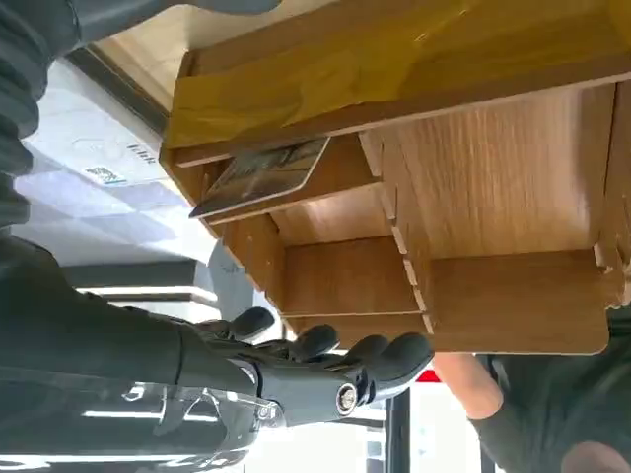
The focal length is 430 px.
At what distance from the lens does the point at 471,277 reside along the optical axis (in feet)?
0.884

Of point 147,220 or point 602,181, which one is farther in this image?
point 147,220

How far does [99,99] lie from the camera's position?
23.1 centimetres

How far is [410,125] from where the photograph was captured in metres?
0.213

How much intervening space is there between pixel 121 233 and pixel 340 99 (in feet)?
9.356

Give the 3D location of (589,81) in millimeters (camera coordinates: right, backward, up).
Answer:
(90, -139, 51)

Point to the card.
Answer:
[260,175]

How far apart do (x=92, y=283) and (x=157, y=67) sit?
11.989ft

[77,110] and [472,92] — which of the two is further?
[77,110]

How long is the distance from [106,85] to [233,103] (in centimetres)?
8.5

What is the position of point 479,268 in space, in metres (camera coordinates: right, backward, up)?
(0.104, -0.270, -0.020)

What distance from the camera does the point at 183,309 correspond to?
3.137 m

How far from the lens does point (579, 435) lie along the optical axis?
0.777 metres

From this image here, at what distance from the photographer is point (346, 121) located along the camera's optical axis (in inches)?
6.67

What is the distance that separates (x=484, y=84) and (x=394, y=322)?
0.558 ft

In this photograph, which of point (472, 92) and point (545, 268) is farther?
point (545, 268)

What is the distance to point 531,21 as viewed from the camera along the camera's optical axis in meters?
0.155

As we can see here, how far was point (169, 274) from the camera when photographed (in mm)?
3217
